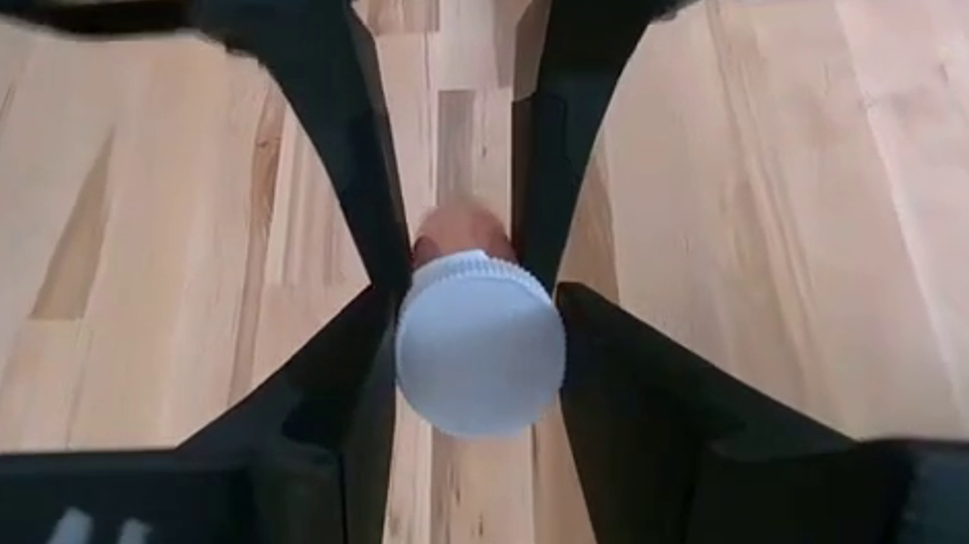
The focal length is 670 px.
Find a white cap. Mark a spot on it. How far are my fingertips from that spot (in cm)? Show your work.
Where the fingertips would meet: pixel (483, 309), depth ~ 10.9 cm
White cap: pixel (481, 334), depth ~ 10.0 cm
Ahead = object depth - fingertip depth = 10.0 - 10.9 = -0.9 cm
Right of the fingertips ~ -0.1 cm
Down from the fingertips ~ 0.2 cm
Distance = sqrt(ahead**2 + right**2 + down**2) = sqrt((-0.9)**2 + (-0.1)**2 + 0.2**2) = 0.9 cm
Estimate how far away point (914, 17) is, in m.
0.352
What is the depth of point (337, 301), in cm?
32.6
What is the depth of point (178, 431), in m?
0.309
